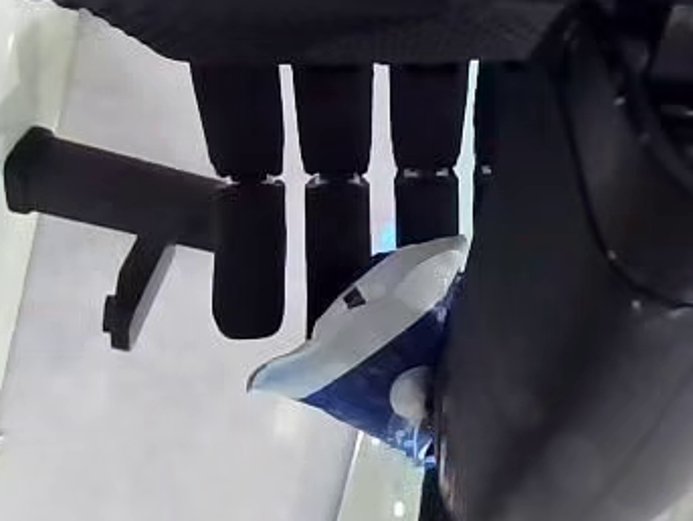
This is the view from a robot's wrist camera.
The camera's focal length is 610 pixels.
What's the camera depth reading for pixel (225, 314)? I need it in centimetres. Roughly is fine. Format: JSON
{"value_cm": 17}

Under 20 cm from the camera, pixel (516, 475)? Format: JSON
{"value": true}

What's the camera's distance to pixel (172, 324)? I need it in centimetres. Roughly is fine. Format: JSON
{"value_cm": 56}

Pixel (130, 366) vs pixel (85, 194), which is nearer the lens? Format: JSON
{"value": "pixel (85, 194)"}

